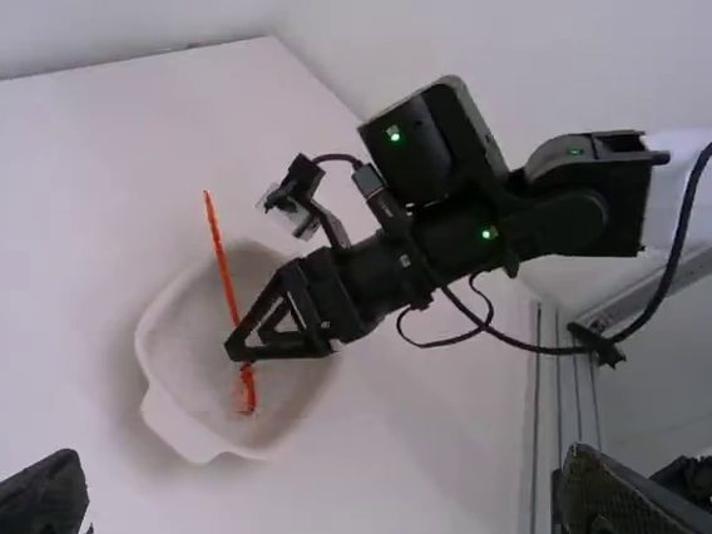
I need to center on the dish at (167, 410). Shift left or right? left
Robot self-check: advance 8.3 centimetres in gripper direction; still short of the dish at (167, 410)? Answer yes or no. yes
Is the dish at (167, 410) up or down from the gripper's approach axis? down
